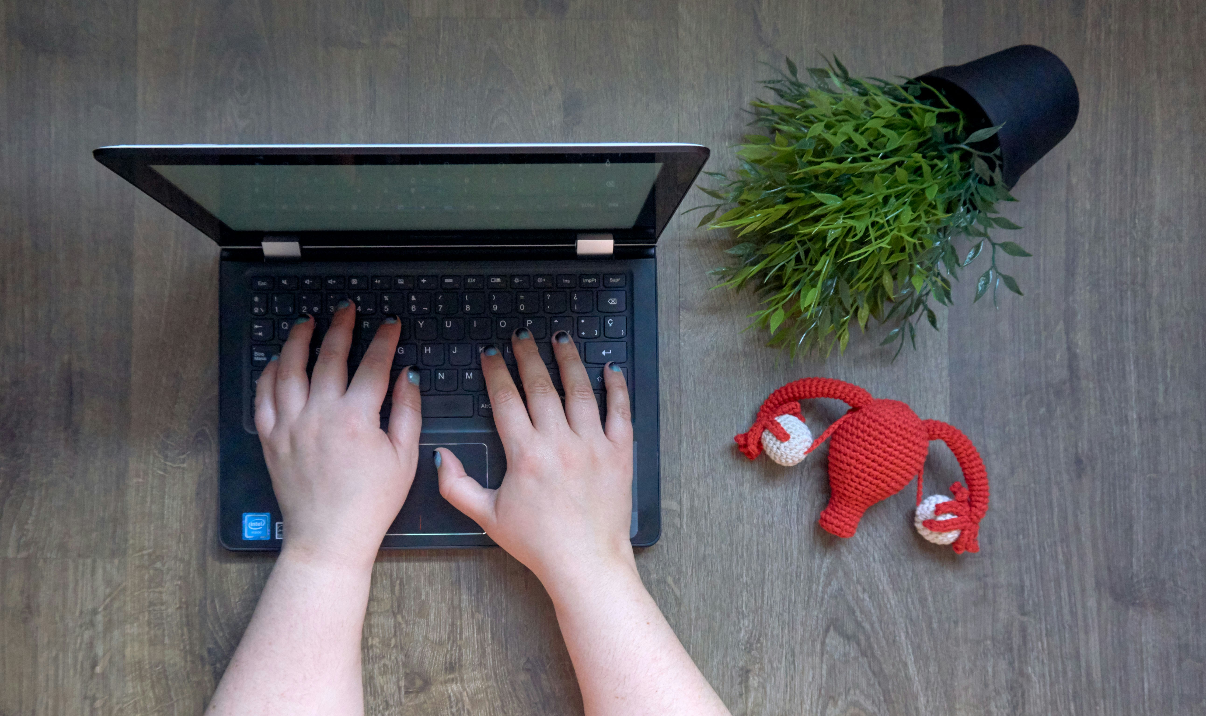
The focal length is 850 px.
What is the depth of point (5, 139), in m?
0.55
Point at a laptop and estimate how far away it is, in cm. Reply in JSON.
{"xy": [435, 283], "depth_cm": 53.0}
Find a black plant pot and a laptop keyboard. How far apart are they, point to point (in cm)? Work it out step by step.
Black plant pot: at (1014, 101), depth ≈ 48.9 cm
Laptop keyboard: at (452, 327), depth ≈ 53.0 cm
Difference in the image plane ≈ 35.6 cm
Depth difference = 53.0 − 48.9 = 4.1 cm
Total distance = √(difference in the image plane² + depth difference²) = √(35.6² + 4.1²) = 35.8 cm
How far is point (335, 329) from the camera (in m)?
0.52
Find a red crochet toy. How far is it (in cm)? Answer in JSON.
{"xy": [872, 458], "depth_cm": 51.8}
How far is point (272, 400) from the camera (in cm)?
52.3
